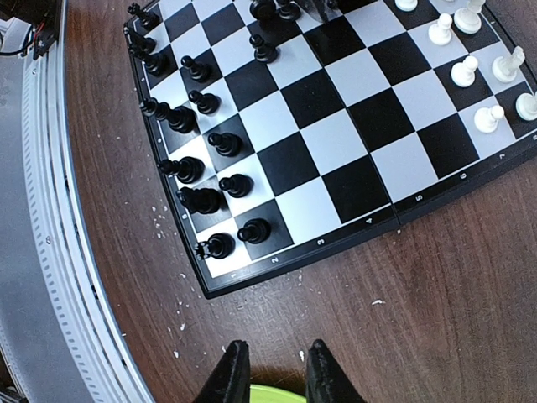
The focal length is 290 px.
The lateral shift required before the jaws line up with the board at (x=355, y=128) is 4.8 cm to the right.
When the black pawn at (x=254, y=232) and the green plate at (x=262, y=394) are compared by distance to the fingertips, the closer is the black pawn.
For alignment with the dozen white chessmen at (x=506, y=66), the direction of travel is right.
